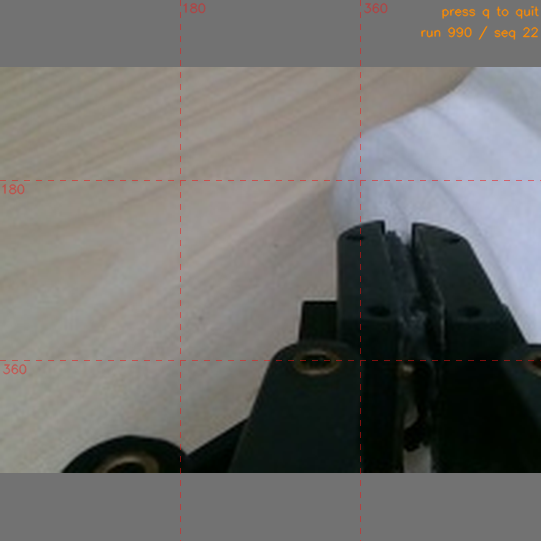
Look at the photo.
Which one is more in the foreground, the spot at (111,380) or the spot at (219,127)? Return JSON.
{"estimate": "spot at (111,380)"}
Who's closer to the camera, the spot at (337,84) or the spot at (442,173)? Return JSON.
{"estimate": "spot at (442,173)"}
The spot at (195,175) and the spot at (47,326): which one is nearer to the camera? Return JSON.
{"estimate": "spot at (47,326)"}
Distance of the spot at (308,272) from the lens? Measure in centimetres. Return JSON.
{"estimate_cm": 17.7}
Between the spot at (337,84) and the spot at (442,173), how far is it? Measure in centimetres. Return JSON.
{"estimate_cm": 7.9}
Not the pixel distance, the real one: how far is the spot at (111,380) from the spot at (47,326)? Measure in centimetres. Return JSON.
{"estimate_cm": 2.4}
